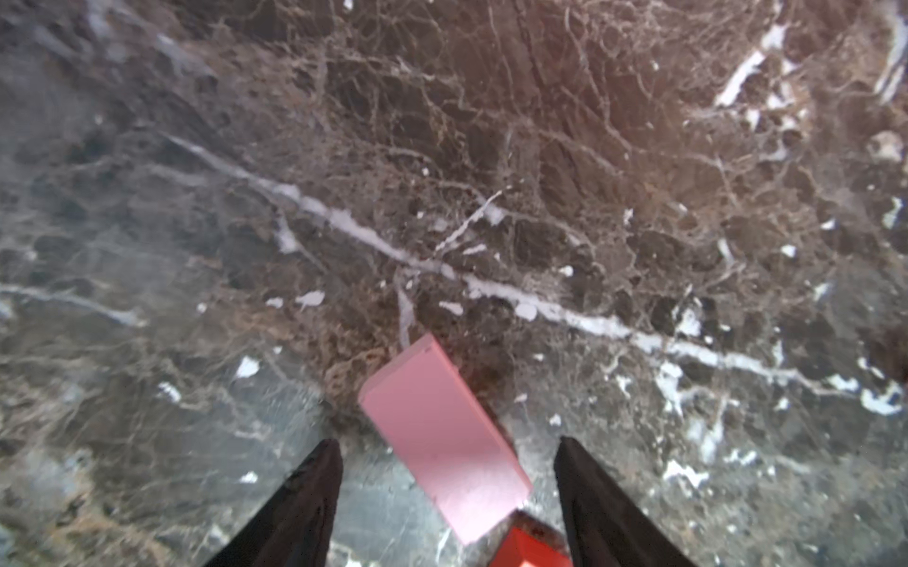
The lateral offset of the red block @ (531, 549) from the gripper fingertips is 1.2 in right.
With respect to the gripper tips, the lateral displacement of the pale pink block @ (432, 417) is 0.2 in left.
Seen from the wrist camera, the pale pink block @ (432, 417) sits off the gripper axis vertically, at 0.2 in up.
The forward distance from the fingertips along the tool axis to the pale pink block @ (432, 417) is 0.3 in.
